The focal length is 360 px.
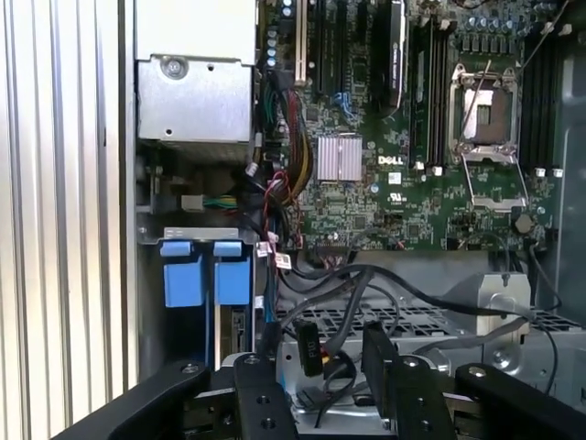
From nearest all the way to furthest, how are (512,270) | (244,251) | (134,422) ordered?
(134,422), (244,251), (512,270)

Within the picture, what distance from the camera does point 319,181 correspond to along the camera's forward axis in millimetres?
360

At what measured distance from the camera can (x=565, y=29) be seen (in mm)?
365

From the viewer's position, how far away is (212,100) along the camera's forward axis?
20.5cm

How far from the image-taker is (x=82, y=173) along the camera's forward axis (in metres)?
0.35

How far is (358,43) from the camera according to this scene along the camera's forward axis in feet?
1.17

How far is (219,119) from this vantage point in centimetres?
20.6

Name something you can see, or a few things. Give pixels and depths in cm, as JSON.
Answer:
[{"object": "motherboard", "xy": [394, 165], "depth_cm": 37.0}, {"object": "loose black connector", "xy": [309, 352], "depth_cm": 16.6}]

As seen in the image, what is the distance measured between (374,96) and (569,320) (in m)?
0.29

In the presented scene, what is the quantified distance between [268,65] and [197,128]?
0.545 feet

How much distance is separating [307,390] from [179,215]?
0.17 m

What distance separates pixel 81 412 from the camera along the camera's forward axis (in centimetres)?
35.8

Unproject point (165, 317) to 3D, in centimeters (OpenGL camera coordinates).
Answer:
(-9.8, -7.2, -28.0)

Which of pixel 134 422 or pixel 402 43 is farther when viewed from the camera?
pixel 402 43

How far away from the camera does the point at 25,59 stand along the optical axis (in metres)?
0.34

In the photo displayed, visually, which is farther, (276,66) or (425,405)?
(276,66)

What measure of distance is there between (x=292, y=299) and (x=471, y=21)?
0.33m

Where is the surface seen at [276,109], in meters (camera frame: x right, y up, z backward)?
(-0.015, 0.107, -0.337)
